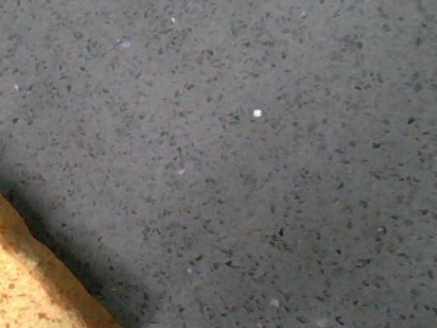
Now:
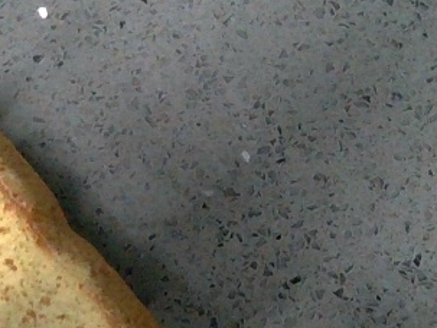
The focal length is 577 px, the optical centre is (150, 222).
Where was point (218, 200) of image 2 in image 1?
[142, 206]
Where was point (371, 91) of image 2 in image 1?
[239, 112]
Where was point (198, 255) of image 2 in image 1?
[131, 247]
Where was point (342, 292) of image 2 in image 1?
[231, 263]
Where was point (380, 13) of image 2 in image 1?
[241, 54]
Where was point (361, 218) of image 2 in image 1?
[239, 206]
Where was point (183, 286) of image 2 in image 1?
[124, 272]
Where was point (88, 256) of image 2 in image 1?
[40, 253]
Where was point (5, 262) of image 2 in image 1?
out of view
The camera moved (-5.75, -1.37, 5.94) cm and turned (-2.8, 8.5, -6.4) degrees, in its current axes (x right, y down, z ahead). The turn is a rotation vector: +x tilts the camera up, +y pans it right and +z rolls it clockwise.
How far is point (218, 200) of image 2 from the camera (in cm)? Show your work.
In image 1: (142, 206)
Lens distortion: small
With the camera's turn undone = (142, 206) rotated by (2.8, -8.5, 6.4) degrees = (59, 172)
Disparity in x = 59 - 218 = -159 px
Pixels from centre = 59 - 150 = -91 px
Depth = (focal length × move right - pixels from centre × move ahead) / disparity = (577 × (-5.75) - (-91) × 5.94) / (-159) = (-3317.75 - (-540.54)) / (-159) = -2777.21 / (-159) = 17.5 cm
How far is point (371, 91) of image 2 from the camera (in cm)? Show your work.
In image 1: (239, 112)
Lens distortion: small
With the camera's turn undone = (239, 112) rotated by (2.8, -8.5, 6.4) degrees = (167, 90)
Disparity in x = 167 - 371 = -204 px
Pixels from centre = 167 - 150 = 17 px
Depth = (focal length × move right - pixels from centre × move ahead) / disparity = (577 × (-5.75) - 17 × 5.94) / (-204) = (-3317.75 - 100.98) / (-204) = -3418.73 / (-204) = 16.8 cm
